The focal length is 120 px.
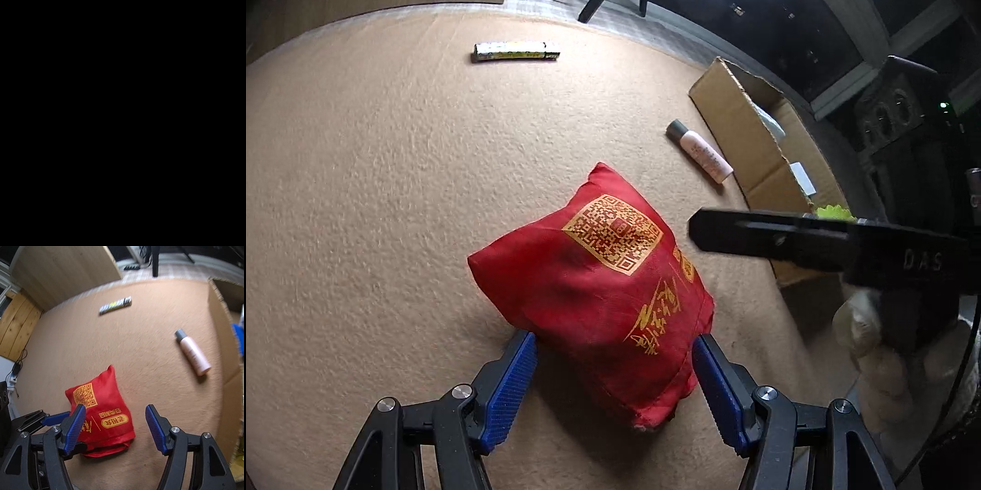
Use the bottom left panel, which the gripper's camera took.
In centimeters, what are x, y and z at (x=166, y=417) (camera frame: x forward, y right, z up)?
(12.4, 5.5, -5.9)

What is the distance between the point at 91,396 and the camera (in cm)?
13.0

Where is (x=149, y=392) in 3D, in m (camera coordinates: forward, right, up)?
(0.145, 0.036, -0.031)

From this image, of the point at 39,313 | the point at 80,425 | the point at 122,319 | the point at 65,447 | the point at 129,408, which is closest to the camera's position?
the point at 65,447

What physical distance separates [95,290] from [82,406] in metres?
0.376

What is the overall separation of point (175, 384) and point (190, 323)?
10.1 cm

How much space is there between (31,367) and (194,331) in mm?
498

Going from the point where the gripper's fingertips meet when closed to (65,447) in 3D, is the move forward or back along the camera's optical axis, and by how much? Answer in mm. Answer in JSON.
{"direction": "back", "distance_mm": 71}

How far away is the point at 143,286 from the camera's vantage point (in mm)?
223

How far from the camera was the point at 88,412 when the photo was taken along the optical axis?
0.123 m

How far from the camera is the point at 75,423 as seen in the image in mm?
78

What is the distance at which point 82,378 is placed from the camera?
202 mm

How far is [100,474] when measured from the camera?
4.91 inches

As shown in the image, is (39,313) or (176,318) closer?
(176,318)

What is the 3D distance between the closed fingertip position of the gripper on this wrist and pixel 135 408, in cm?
3.2

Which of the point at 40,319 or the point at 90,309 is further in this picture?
the point at 40,319

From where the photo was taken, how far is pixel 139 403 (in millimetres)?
145

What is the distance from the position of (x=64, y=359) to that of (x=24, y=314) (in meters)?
0.580

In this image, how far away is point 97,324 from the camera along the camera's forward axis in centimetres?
23.9

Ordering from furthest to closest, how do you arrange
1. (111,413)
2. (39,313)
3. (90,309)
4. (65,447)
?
(39,313) > (90,309) > (111,413) > (65,447)

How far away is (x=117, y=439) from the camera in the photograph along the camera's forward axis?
11.6 centimetres

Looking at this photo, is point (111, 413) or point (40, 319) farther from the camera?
point (40, 319)

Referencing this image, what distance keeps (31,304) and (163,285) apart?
73.8 centimetres

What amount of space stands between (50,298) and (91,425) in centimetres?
60.5

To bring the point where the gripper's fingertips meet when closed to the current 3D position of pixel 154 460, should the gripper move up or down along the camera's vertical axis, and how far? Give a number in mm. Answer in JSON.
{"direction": "down", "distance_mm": 71}

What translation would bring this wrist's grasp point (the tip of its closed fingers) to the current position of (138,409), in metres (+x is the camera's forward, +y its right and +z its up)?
(0.017, 0.028, -0.009)

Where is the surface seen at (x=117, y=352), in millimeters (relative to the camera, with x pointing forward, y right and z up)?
(189, -8, 26)
